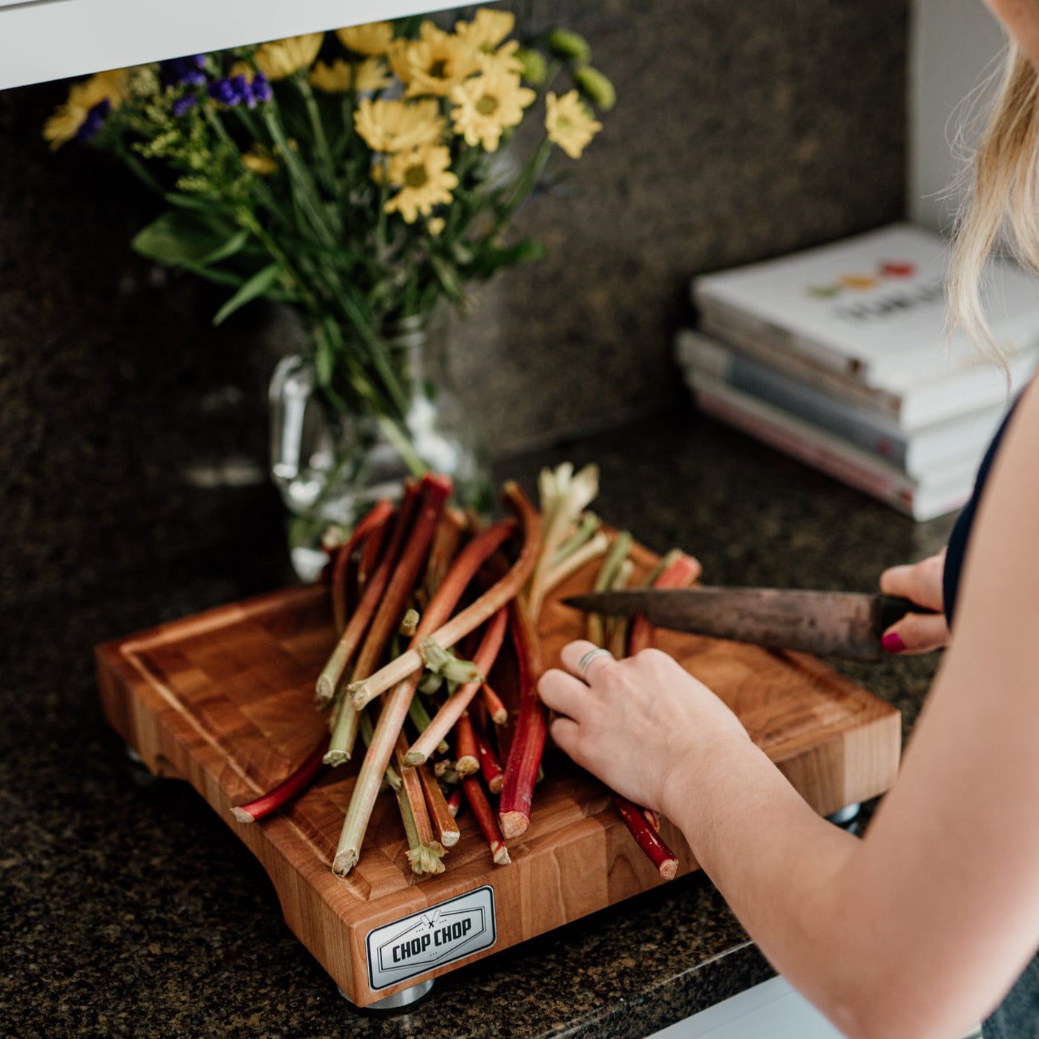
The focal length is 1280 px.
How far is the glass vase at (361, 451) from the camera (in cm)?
123.5
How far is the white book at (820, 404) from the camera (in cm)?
137.0
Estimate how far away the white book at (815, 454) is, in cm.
142.9
